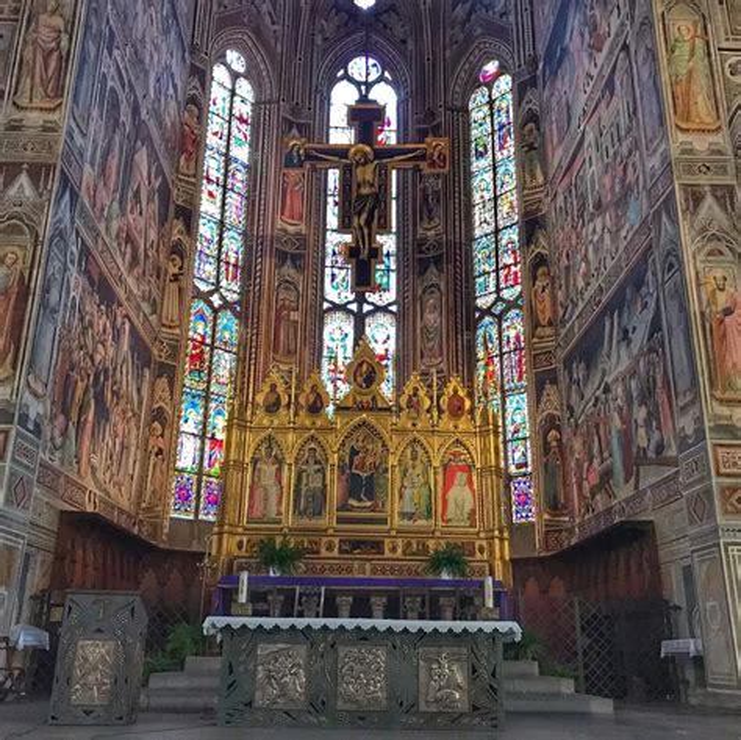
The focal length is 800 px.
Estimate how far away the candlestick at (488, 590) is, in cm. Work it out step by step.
Edge pixels: (487, 575), (488, 608)
Actual span: about 36.4 cm
Span in the image = sqrt((488 - 487)^2 + (608 - 575)^2) = 33 px
Distance = focal length * actual span / span in the image = 800 * 36.4 / 33 = 882.4 cm
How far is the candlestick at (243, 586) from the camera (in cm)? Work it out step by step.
Edge pixels: (244, 569), (241, 603)
Actual span: about 37.7 cm
Span in the image = sqrt((244 - 241)^2 + (603 - 569)^2) = 34 px
Distance = focal length * actual span / span in the image = 800 * 37.7 / 34 = 887.1 cm
